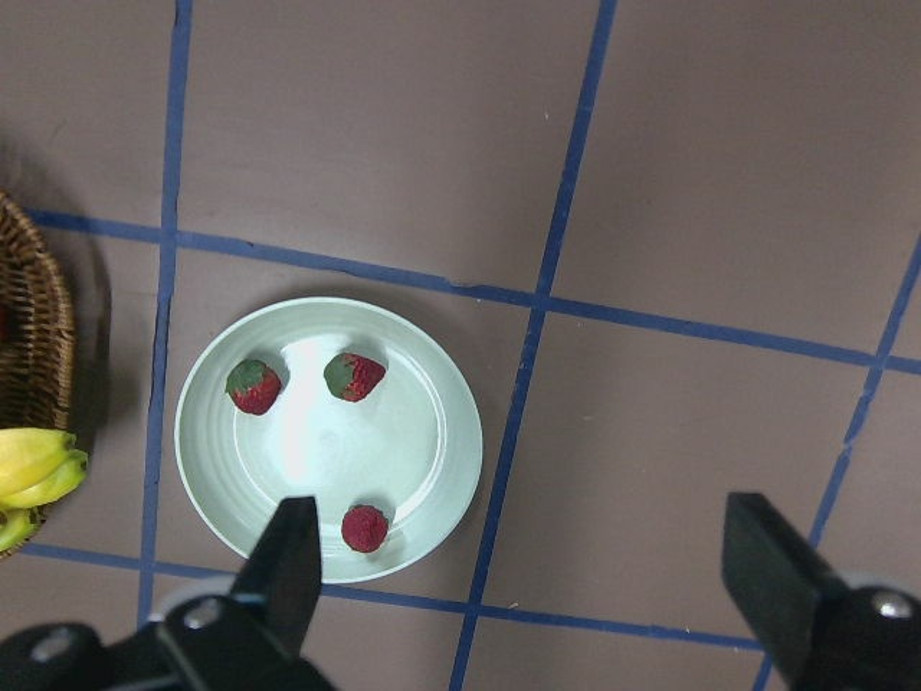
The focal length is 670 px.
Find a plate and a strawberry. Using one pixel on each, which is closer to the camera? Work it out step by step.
Plate: at (400, 449), depth ~ 45.6 cm
Strawberry: at (253, 385), depth ~ 41.3 cm
Compare the depths: 41.3 < 45.6
Closer: strawberry
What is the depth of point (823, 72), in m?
0.41
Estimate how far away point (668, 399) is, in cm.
46.1
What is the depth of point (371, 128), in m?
0.41
